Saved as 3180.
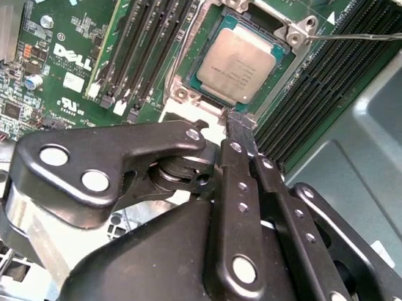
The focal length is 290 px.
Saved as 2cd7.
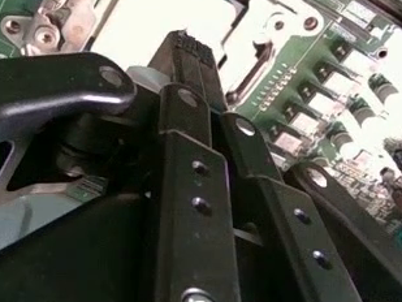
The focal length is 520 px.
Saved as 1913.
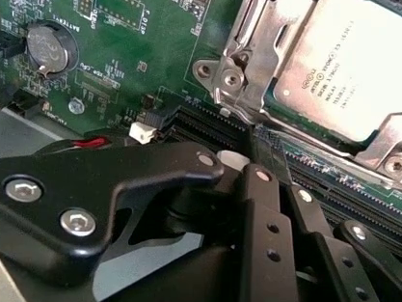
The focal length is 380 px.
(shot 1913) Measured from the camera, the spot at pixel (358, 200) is 15.1 centimetres away.
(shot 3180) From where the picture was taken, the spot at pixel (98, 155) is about 7.9 centimetres away.
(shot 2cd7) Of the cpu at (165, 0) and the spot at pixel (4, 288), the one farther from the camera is the cpu at (165, 0).
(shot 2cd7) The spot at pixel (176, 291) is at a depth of 6.8 centimetres.
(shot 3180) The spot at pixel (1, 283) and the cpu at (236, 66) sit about 23.4 centimetres from each other.
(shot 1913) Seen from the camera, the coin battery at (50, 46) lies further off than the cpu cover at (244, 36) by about 3.4 centimetres.
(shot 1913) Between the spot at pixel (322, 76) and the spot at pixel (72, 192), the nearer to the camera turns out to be the spot at pixel (72, 192).
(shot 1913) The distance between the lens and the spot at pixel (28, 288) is 6.7 centimetres.
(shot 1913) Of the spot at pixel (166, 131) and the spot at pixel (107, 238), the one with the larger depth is the spot at pixel (166, 131).
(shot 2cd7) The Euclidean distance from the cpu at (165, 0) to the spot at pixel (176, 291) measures 12.5 centimetres.
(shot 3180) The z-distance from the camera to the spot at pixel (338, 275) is 7.5 centimetres.
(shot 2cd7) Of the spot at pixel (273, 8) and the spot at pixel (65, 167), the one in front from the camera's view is the spot at pixel (65, 167).
